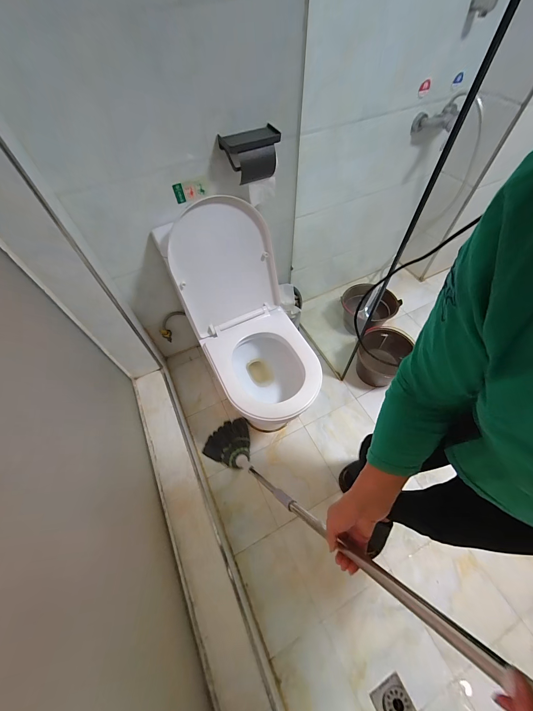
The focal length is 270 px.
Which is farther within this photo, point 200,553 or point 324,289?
point 324,289

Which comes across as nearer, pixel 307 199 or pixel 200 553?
pixel 200 553

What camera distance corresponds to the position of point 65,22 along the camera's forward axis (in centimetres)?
50.2

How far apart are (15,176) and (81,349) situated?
50.5cm

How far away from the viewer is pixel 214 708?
705 mm

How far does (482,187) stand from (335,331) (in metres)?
0.93

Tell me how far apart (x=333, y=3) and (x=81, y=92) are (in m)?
0.64

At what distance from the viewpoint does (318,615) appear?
3.051 ft

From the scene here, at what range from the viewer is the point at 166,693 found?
67.5 centimetres

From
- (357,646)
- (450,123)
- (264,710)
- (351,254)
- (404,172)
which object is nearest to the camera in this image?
(264,710)

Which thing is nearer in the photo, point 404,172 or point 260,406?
point 260,406

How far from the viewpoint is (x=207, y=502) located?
0.99m

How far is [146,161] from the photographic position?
2.971 ft

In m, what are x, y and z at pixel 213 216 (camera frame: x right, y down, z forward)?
(-0.164, -0.429, 0.832)

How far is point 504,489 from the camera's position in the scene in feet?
1.17

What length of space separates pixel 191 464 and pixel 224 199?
3.104 feet

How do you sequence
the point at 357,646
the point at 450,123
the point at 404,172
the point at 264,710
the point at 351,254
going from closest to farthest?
the point at 264,710, the point at 357,646, the point at 450,123, the point at 404,172, the point at 351,254

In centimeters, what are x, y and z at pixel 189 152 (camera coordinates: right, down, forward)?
(-25.5, -67.4, 89.4)

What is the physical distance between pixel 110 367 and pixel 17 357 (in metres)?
0.29

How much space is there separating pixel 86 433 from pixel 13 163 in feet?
2.43

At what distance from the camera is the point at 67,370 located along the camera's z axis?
2.910 feet

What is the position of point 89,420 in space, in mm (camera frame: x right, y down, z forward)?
(-605, 221, 918)

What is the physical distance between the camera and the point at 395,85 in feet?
3.02
